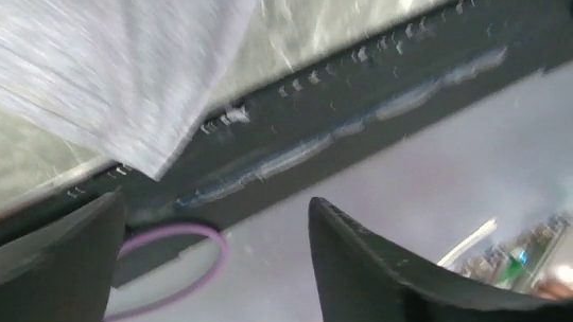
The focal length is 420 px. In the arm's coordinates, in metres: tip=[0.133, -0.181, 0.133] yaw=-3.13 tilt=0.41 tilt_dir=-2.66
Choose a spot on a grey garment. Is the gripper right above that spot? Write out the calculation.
Grey garment: at (88, 13)
Where the gripper would land: (146, 51)
Offset right in the image ≈ -0.028 m
Offset up in the image ≈ 0.027 m
Image right, in the arm's axes = (cos(yaw), sin(yaw)) = (cos(-3.13), sin(-3.13)) = (-1.000, -0.012)
Image up, in the arm's axes = (-sin(yaw), cos(yaw)) = (0.012, -1.000)
Move = offset right × image right + offset up × image up = -0.028 × (-1.000, -0.012) + 0.027 × (0.012, -1.000) = (0.028, -0.027) m
New position = tip + move = (0.133, -0.181) + (0.028, -0.027) = (0.161, -0.208) m
Distance to move = √(0.028² + (-0.027)²) = 0.039 m
Lined up (within 0.02 m)? 0.039 ≥ 0.02, so no
